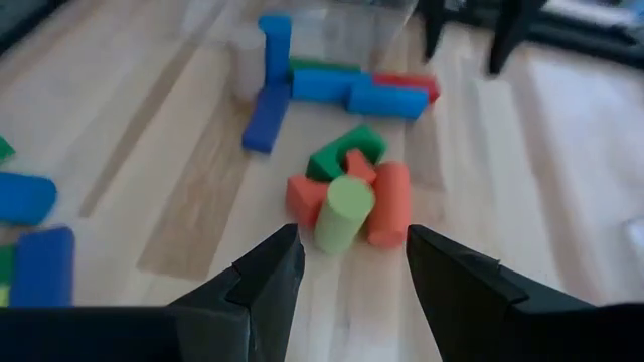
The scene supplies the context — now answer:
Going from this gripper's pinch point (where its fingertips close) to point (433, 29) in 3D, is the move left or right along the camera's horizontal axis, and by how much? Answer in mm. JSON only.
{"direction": "right", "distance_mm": 50}

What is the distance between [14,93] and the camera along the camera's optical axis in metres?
0.27

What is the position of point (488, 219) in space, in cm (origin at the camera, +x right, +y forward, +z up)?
(13.9, 27.9, -3.0)

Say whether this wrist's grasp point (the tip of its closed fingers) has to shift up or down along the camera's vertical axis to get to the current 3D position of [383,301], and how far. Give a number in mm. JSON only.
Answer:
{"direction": "down", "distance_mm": 63}

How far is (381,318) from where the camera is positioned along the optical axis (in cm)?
21.9

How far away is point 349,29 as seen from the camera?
400 mm

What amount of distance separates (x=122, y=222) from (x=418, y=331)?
0.22 meters

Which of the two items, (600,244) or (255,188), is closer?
(255,188)

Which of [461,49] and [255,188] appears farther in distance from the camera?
[461,49]

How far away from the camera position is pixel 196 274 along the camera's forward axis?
21.4cm

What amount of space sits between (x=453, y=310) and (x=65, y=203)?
0.847 ft

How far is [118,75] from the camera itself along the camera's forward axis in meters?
0.29

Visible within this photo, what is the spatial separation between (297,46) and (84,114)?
21.7 centimetres

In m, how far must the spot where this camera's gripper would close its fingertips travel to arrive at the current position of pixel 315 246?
0.13

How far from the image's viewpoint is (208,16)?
1.200ft

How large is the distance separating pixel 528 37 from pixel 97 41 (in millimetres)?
534

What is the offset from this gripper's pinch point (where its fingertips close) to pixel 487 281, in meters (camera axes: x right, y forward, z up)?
(0.023, -0.042, -0.001)

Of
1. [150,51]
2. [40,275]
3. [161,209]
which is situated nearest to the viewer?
[40,275]

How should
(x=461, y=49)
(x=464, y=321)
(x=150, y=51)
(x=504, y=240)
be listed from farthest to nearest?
(x=461, y=49) > (x=150, y=51) > (x=504, y=240) > (x=464, y=321)

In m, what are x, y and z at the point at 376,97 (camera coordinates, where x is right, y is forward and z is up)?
(0.047, 0.305, 0.082)

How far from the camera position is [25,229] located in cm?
21.0

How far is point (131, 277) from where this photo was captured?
0.21 meters

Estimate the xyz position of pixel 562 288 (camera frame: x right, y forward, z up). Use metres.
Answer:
(0.187, 0.255, -0.082)

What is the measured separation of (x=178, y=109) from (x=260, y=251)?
248 millimetres

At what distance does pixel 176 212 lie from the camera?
0.23m

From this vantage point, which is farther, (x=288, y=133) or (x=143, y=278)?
(x=288, y=133)

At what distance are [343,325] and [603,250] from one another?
0.24 metres
